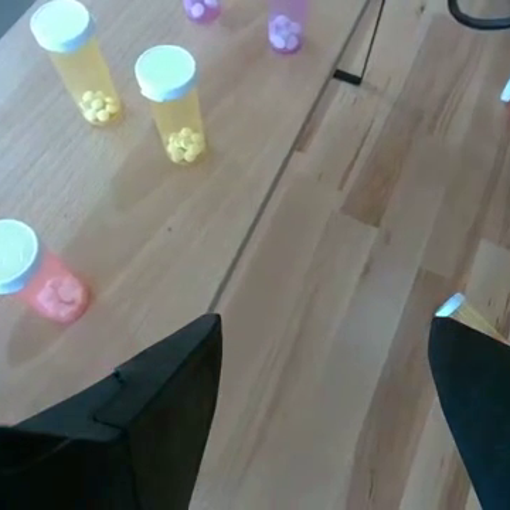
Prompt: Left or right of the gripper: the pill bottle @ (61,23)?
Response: Left.

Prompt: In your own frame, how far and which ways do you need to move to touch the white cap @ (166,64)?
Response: Left by 6.7 cm / up by 6.7 cm / forward by 12.2 cm.

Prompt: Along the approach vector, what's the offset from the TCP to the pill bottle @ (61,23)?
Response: About 13.6 cm.

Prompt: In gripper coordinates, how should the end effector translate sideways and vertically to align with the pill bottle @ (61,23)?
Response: Left by 11.7 cm / up by 8.6 cm.

